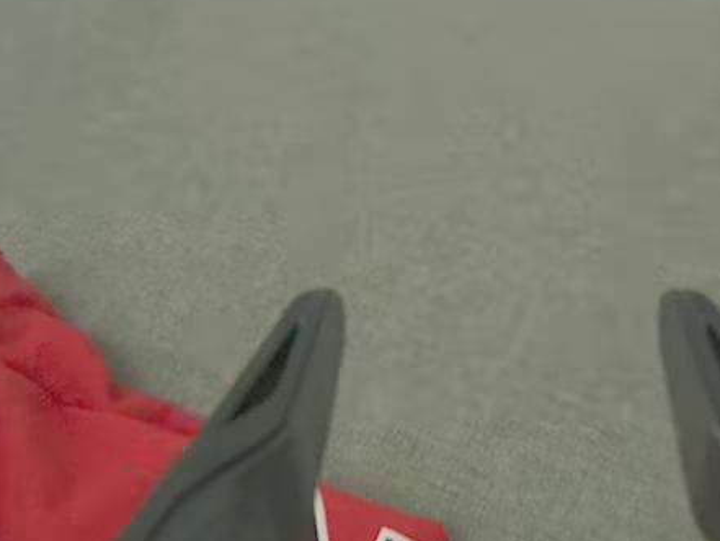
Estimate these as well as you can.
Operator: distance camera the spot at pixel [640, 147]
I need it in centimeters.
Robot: Estimated at 31.1 centimeters.
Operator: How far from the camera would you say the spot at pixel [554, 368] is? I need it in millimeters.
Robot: 264 millimeters, roughly.
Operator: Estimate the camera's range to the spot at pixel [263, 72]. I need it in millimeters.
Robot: 388 millimeters, roughly.
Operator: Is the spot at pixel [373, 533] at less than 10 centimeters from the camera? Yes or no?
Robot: no
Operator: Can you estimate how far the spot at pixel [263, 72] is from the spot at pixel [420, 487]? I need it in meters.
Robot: The distance is about 0.219 meters.
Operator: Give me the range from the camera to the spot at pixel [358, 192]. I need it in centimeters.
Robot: Around 32.9 centimeters.
